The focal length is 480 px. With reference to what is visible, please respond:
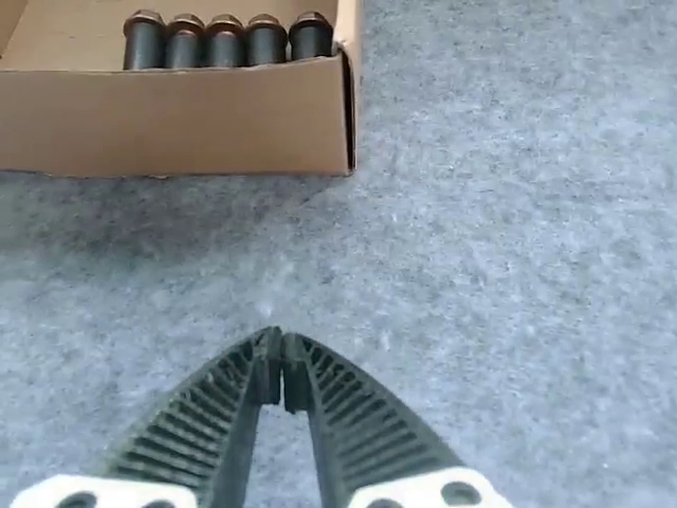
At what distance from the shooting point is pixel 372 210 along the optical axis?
18.6 centimetres

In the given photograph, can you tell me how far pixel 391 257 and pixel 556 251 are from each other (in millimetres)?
59

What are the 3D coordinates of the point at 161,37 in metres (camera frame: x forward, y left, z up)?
(0.201, 0.070, 0.086)

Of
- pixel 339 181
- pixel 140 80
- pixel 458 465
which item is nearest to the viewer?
pixel 458 465

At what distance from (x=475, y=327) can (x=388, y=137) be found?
85mm

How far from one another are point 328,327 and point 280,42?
12.3cm

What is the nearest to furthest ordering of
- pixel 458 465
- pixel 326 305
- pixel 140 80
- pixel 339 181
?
pixel 458 465 < pixel 140 80 < pixel 326 305 < pixel 339 181

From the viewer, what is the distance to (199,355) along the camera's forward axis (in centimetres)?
16.6

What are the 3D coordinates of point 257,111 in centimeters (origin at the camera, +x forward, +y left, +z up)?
(15.8, 2.4, 4.4)

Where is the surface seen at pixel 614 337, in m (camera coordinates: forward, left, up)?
(0.159, -0.093, -0.030)

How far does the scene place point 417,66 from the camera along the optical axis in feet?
0.708

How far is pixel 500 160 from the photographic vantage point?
0.628 feet

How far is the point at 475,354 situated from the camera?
0.525 ft

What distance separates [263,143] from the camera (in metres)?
0.174

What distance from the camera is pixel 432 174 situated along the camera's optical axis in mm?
191

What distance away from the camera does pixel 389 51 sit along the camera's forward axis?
0.221 m

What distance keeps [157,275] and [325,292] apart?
0.208 ft

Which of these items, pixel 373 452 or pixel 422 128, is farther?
pixel 422 128

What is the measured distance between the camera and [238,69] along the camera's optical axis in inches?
5.58

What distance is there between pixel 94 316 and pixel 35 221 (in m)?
0.052

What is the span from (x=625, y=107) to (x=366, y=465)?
0.616 feet

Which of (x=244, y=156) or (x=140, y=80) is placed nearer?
(x=140, y=80)
